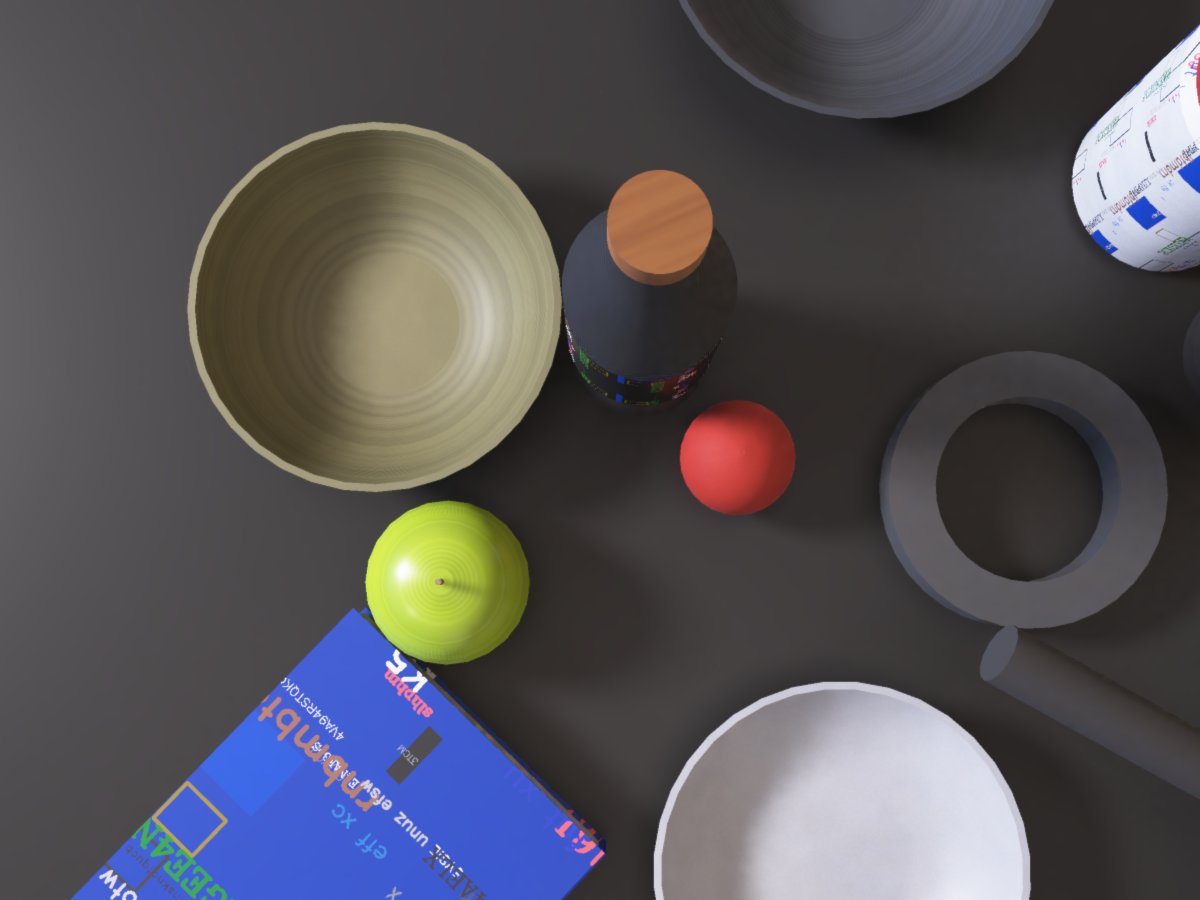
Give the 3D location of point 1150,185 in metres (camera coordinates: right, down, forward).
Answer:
(0.208, -0.100, 0.604)

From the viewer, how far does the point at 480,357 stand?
0.676 m

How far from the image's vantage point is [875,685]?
0.670m

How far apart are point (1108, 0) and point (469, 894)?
465 millimetres

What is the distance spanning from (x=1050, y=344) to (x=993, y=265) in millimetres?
42

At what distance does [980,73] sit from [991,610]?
218 millimetres

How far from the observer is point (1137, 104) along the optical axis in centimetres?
60.5

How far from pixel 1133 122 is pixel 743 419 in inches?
7.31

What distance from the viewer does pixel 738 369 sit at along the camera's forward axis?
0.682 meters

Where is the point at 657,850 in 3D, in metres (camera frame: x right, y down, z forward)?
(0.023, 0.158, 0.633)

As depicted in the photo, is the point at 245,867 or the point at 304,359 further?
the point at 304,359

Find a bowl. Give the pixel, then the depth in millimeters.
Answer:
[374,307], 680 millimeters

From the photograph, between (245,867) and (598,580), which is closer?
(245,867)

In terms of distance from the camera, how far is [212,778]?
2.075 feet

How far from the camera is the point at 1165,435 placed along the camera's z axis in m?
0.680

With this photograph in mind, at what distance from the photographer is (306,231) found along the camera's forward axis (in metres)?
0.674

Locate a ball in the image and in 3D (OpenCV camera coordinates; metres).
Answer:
[737, 457], at (0.054, 0.003, 0.632)

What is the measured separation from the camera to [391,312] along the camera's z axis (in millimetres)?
680
